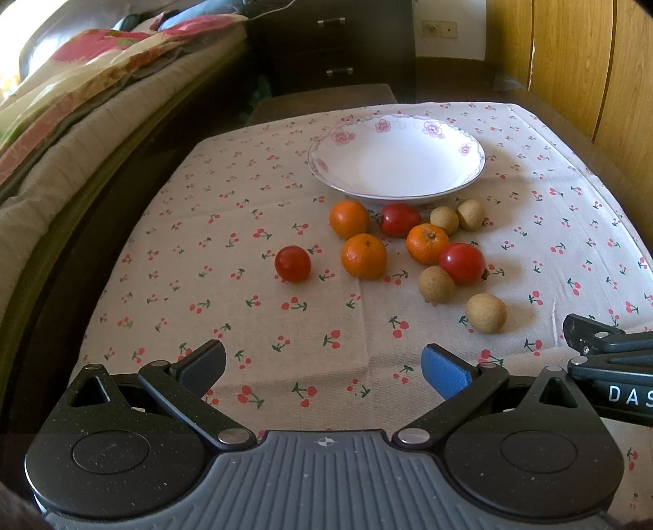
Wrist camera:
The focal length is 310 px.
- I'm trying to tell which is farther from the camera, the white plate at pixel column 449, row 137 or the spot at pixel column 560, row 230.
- The white plate at pixel column 449, row 137
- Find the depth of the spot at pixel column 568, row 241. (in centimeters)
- 22.0 cm
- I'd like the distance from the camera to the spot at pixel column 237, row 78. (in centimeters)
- 70.4 cm
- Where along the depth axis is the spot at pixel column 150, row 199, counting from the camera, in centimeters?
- 37.3 cm
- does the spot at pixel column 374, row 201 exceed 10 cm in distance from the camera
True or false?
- True
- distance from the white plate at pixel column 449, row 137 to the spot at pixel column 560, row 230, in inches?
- 6.5 in
